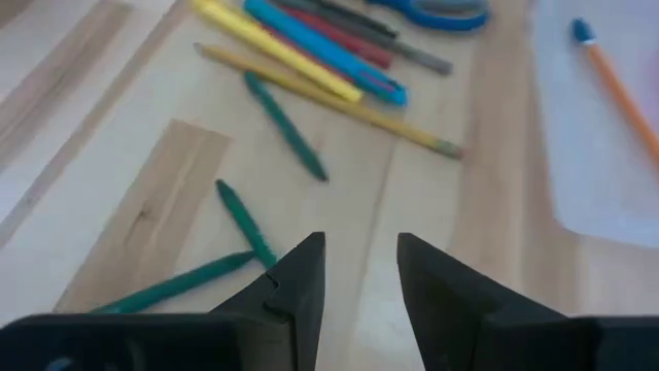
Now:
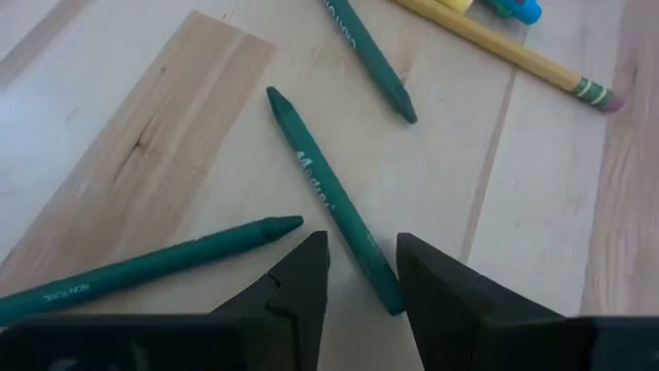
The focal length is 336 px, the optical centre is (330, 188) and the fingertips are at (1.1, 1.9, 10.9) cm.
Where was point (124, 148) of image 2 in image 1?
[133, 217]
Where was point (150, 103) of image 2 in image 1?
[148, 186]
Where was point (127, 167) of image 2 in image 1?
[136, 228]
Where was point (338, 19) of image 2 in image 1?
[271, 116]
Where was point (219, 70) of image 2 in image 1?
[193, 158]
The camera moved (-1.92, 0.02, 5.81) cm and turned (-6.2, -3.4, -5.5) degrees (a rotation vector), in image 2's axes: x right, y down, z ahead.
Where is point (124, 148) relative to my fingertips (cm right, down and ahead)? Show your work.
Same point in image 1: (133, 217)
Lens distortion: small
Without the rotation = (133, 217) rotated by (6.2, 3.4, 5.5) degrees = (159, 163)
Parallax in x = 159 - 124 = 35 px
Pixels from centre = 159 - 330 = -171 px
Depth = (focal length × move right - pixels from centre × move ahead) / parallax = (336 × (-1.92) - (-171) × 5.81) / 35 = (-645.12 - (-993.51)) / 35 = 348.39 / 35 = 10.0 cm
Right of the camera = (x - centre x) × depth / focal length = (124 - 330) × 10.0 / 336 = -6.1 cm
Down from the camera = (y - centre y) × depth / focal length = (148 - 188) × 10.0 / 336 = -1.2 cm
Offset = (right, down, depth) - fingertips = (-6.1, -1.2, 10.0) - (1.1, 1.9, 10.9) = (-7.2, -3.1, -0.9) cm
If I closed now, would that point be between the fingertips? no
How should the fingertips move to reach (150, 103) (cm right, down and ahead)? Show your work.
Same point in image 1: (148, 186)
Lens distortion: small
Without the rotation = (148, 186) rotated by (6.2, 3.4, 5.5) degrees = (174, 134)
Parallax in y = 134 - 103 = 31 px
Pixels from centre = 134 - 188 = -54 px
Depth = (focal length × move down - pixels from centre × move ahead) / parallax = (336 × 0.02 - (-54) × 5.81) / 31 = (6.72 - (-313.74)) / 31 = 320.46 / 31 = 10.3 cm
Right of the camera = (x - centre x) × depth / focal length = (150 - 330) × 10.3 / 336 = -5.5 cm
Down from the camera = (y - centre y) × depth / focal length = (103 - 188) × 10.3 / 336 = -2.6 cm
Offset = (right, down, depth) - fingertips = (-5.5, -2.6, 10.3) - (1.1, 1.9, 10.9) = (-6.6, -4.5, -0.6) cm
If I closed now, would that point be between the fingertips? no
